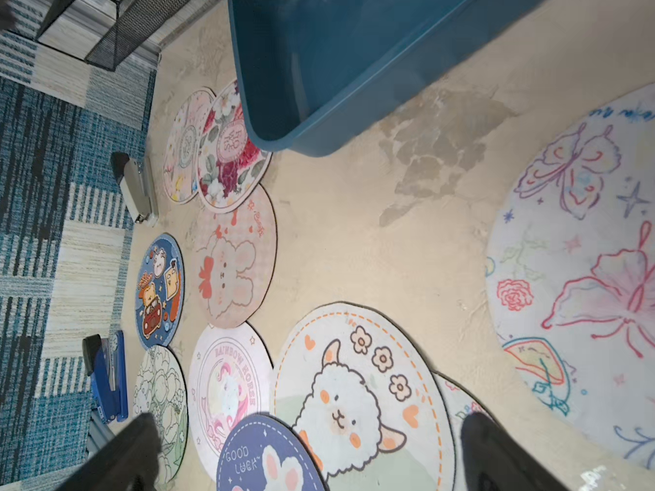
The spot at pixel [234, 444] or the butterfly coaster at [639, 284]: which one is farther away from the camera?

The spot at pixel [234, 444]

Taking 80 centimetres as the threshold, is the spot at pixel [191, 428] beyond it from the camera? Answer yes or no.

No

Give the range difference of the spot at pixel [278, 296] relative to the spot at pixel [324, 486]. I need it in cm.

~7.0 centimetres

Quick sanity check: the spot at pixel [180, 71] more than 100 centimetres out from the camera? Answer yes or no.

No

What distance is the spot at pixel [653, 300] from the camera at (cm)?

~17.5 centimetres

